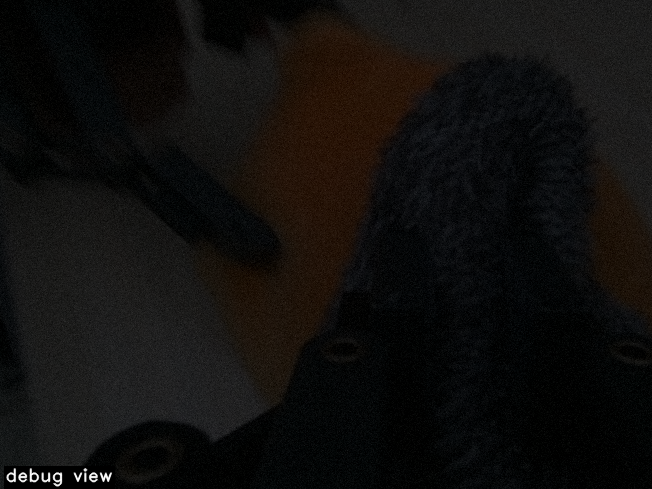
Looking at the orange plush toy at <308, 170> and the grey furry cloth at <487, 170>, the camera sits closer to the grey furry cloth.
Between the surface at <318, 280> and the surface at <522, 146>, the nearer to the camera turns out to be the surface at <522, 146>.
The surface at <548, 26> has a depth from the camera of 32.4 centimeters.
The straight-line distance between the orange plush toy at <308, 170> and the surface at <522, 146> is 6.0 centimeters.
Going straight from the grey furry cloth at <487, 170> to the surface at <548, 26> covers 28.2 centimeters.
